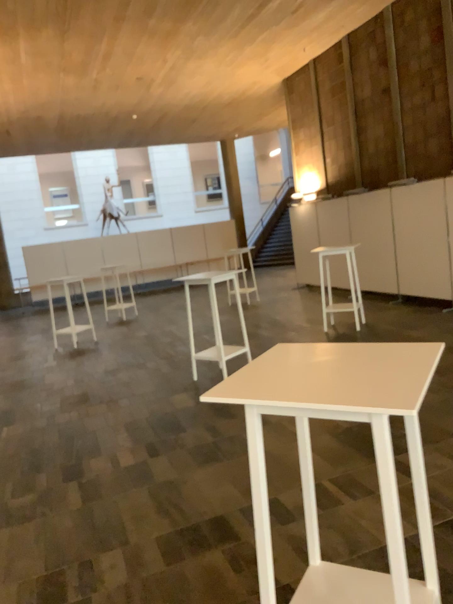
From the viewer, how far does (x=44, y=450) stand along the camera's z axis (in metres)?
4.25

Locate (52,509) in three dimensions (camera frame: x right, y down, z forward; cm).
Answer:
(-112, 138, 328)

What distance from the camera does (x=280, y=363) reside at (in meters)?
1.66

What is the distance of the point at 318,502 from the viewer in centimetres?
287

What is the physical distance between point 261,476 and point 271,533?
4.09 ft

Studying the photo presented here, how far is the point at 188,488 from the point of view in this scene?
328 cm

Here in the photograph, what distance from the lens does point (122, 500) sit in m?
3.26

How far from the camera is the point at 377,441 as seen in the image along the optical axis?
1.33m

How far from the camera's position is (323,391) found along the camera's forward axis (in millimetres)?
1384

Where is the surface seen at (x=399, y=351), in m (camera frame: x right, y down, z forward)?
(0.55, 0.18, 1.61)

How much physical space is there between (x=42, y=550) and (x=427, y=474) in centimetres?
223

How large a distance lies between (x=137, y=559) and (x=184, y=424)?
5.66ft

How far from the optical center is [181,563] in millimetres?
2570

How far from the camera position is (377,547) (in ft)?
8.22

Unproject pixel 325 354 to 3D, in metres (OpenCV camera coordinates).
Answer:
(0.33, 0.19, 1.66)

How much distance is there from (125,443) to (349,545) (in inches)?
85.7
